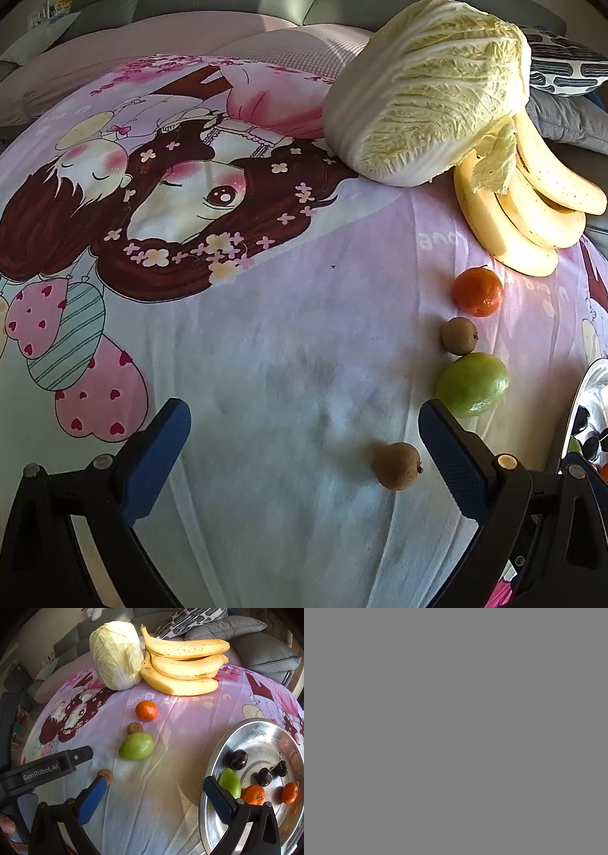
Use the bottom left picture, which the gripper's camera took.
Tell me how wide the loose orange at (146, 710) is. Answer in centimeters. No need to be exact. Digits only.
4
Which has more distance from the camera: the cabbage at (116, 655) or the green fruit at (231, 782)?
cabbage
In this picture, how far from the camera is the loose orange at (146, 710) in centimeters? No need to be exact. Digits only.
18
